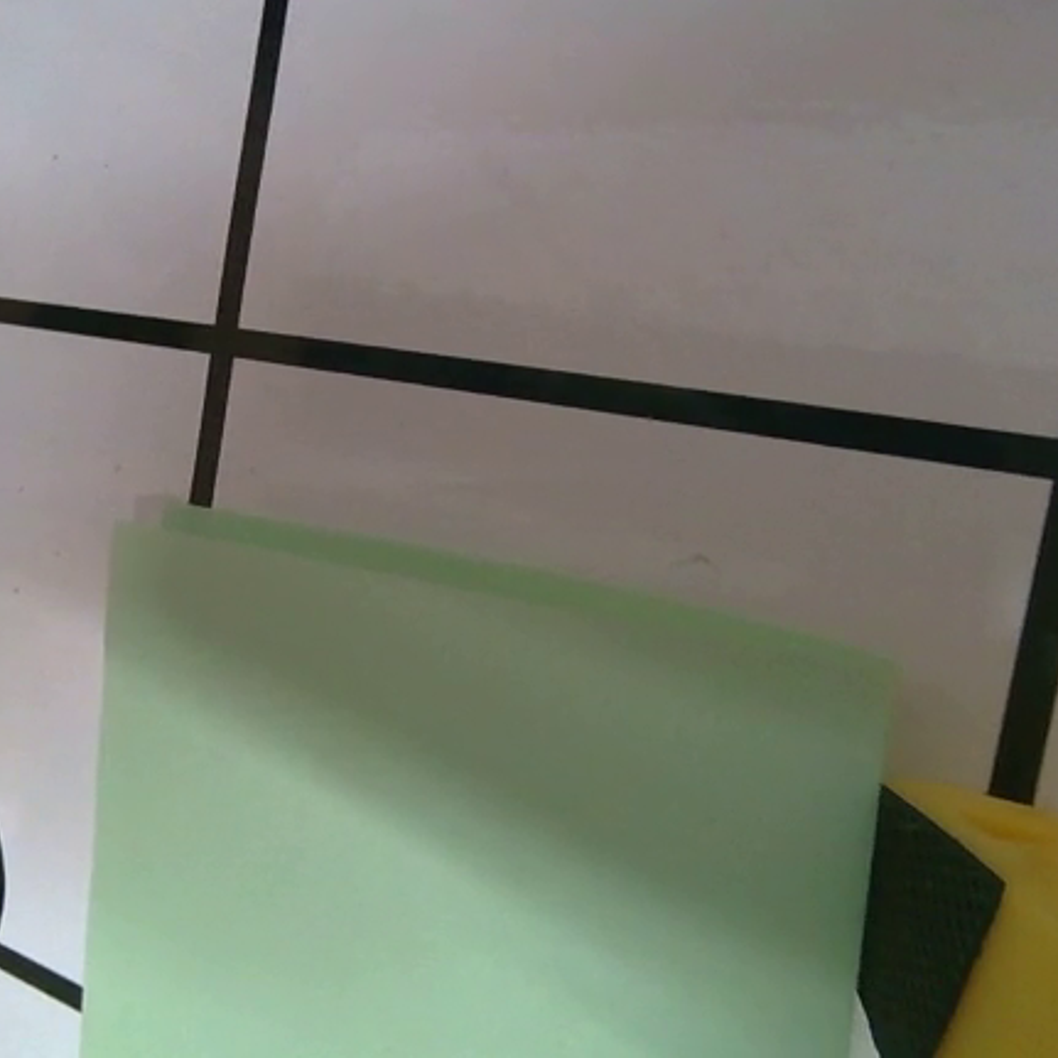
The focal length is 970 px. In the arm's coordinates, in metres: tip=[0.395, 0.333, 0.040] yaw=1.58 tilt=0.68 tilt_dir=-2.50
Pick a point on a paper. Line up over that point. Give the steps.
Paper: at (433, 801)
Going straight down, the gripper lands at: (502, 778)
Offset right in the picture ≈ -0.009 m
Offset up in the picture ≈ -0.004 m
Picture right, in the arm's axes = (cos(yaw), sin(yaw)) = (cos(1.58), sin(1.58)) = (-0.009, 1.000)
Picture up, in the arm's axes = (-sin(yaw), cos(yaw)) = (-1.000, -0.009)
Move = offset right * picture right + offset up * picture up = -0.009 * (-0.009, 1.000) + (-0.004) * (-1.000, -0.009) = (0.004, -0.009) m
Target = tip + move = (0.395, 0.333) + (0.004, -0.009) = (0.399, 0.324) m
Length of the move = sqrt(0.004^2 + (-0.009)^2) = 0.010 m
Lined up before moving (within 0.02 m)? 0.010 < 0.02, so yes
